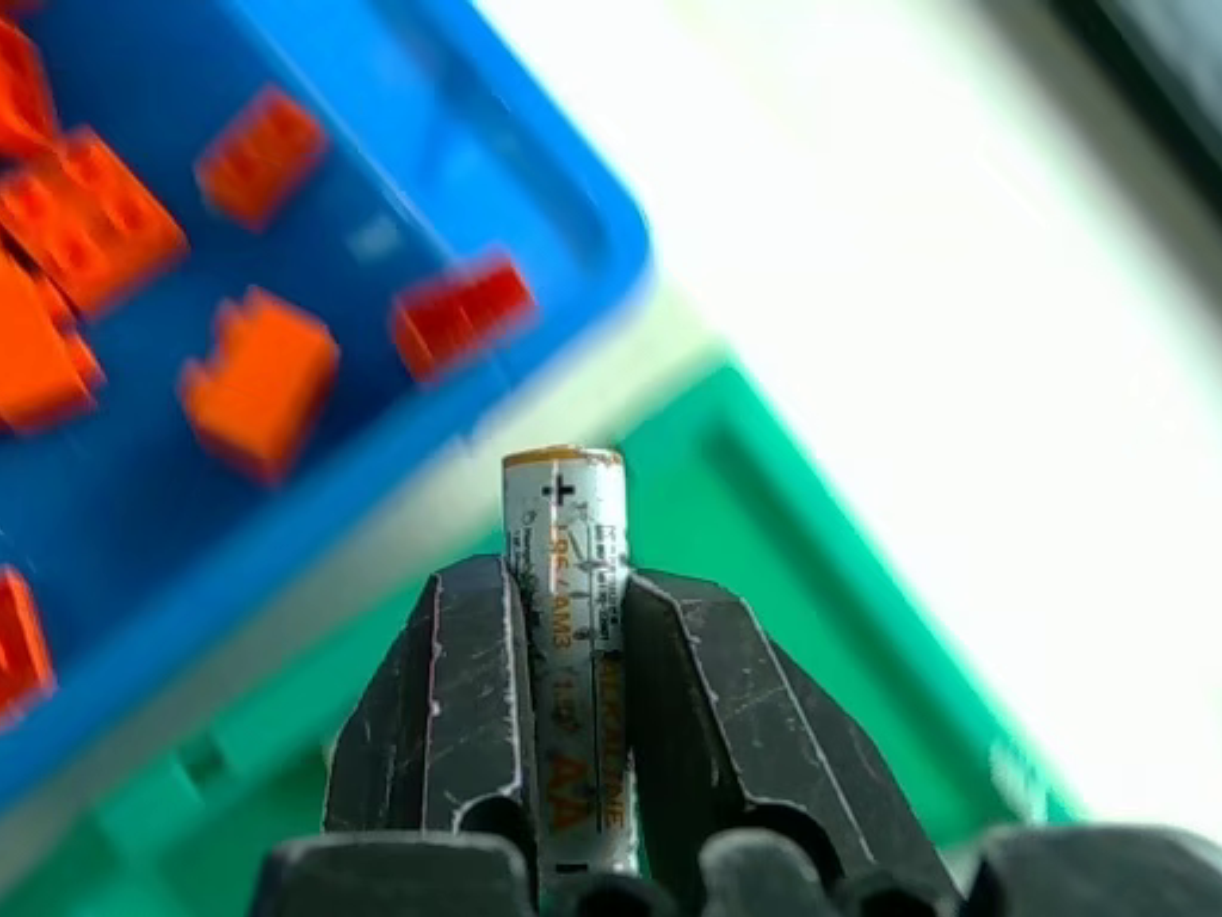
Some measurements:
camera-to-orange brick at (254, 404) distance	199 millimeters
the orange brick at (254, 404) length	36 millimeters
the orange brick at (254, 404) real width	25 millimeters
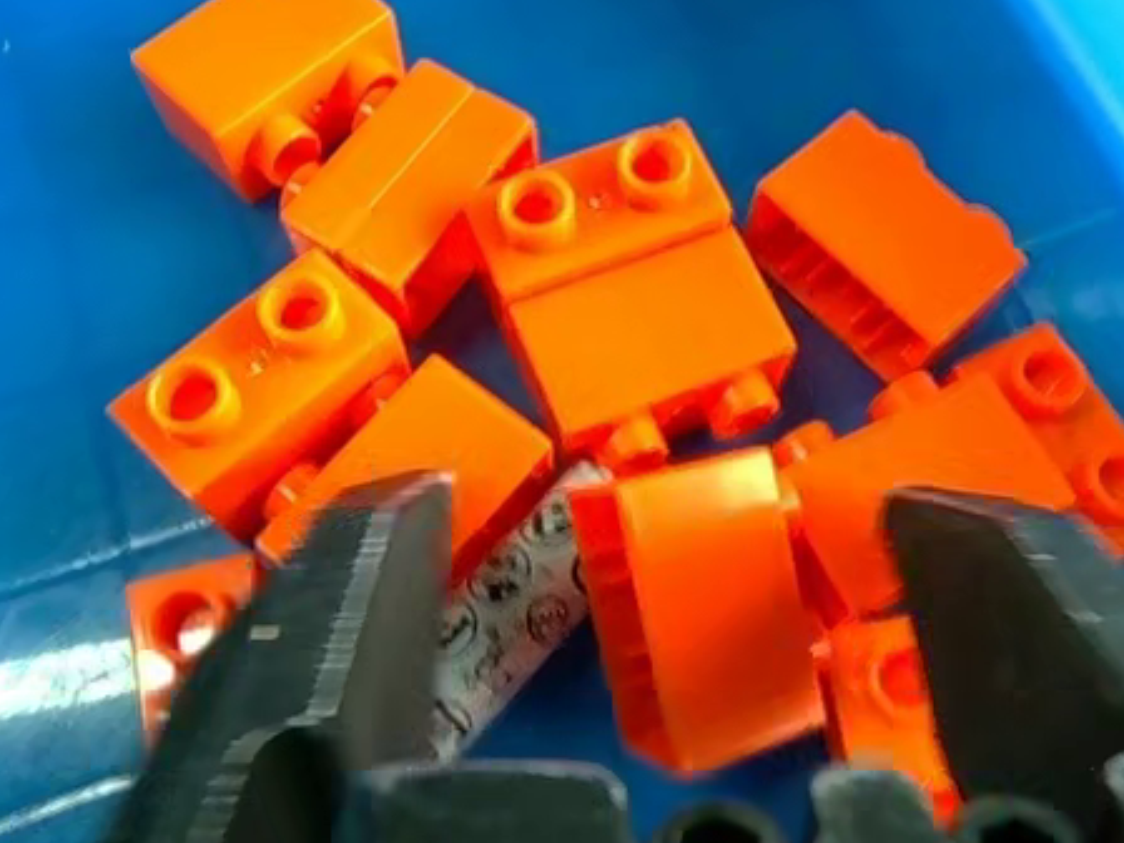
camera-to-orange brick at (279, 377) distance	110 millimeters
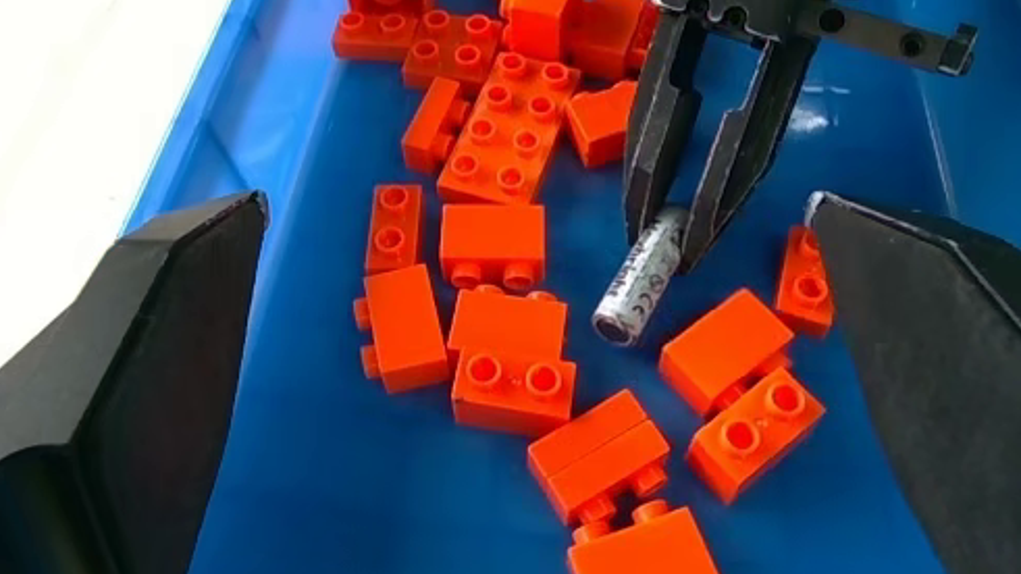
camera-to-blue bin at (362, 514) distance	200 millimeters
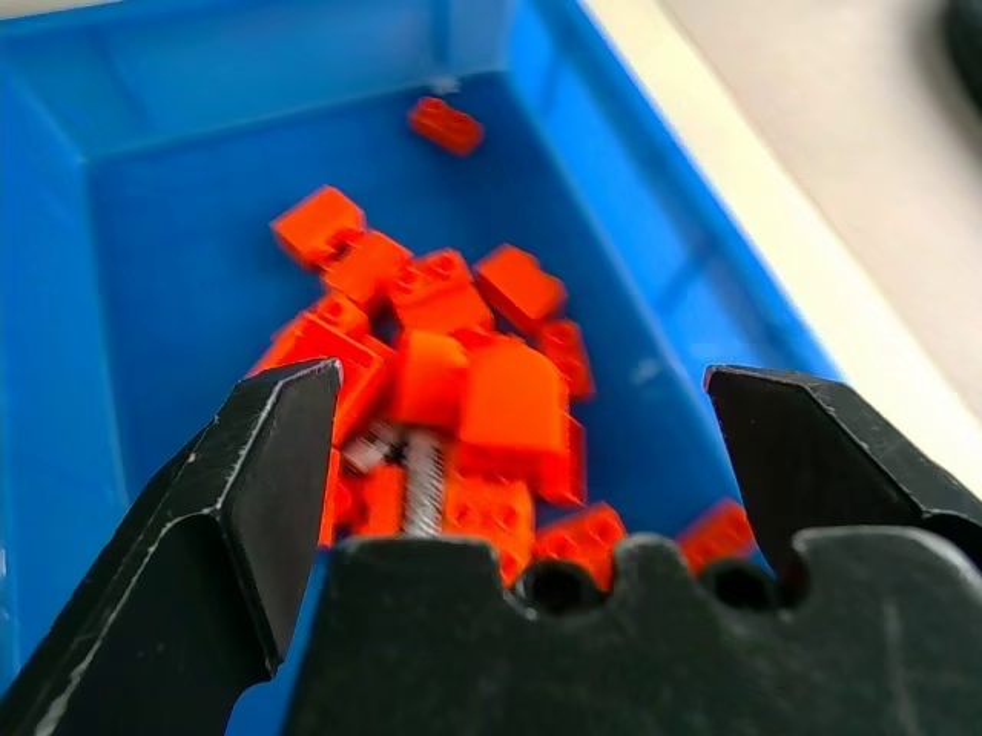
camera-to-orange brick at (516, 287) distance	232 millimeters
